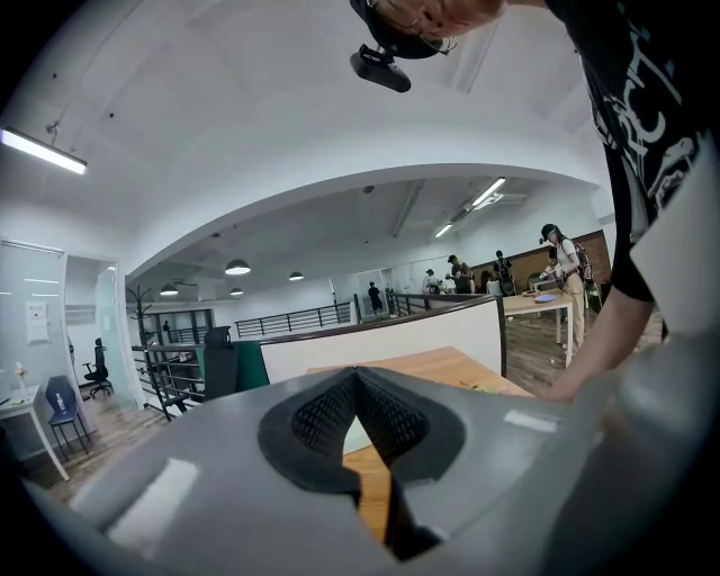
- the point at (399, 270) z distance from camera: 4.83 m
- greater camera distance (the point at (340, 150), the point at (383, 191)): the point at (383, 191)
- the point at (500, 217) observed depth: 3.86 m
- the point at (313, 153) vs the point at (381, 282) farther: the point at (381, 282)
